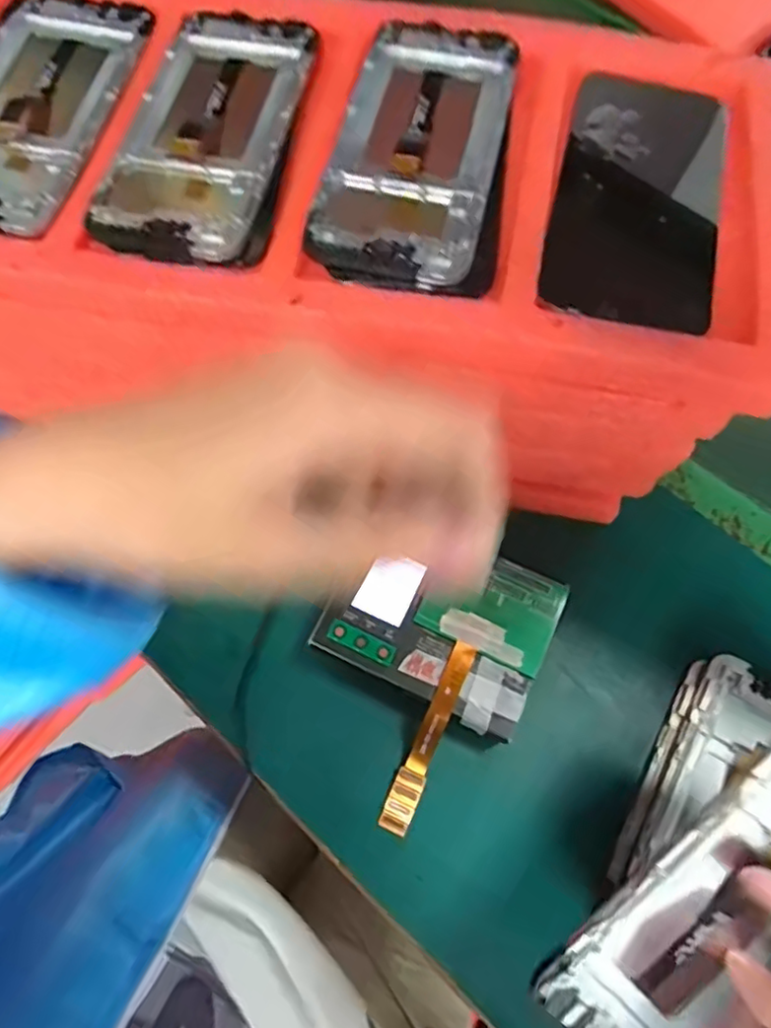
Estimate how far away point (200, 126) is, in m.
0.285
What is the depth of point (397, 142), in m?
0.279
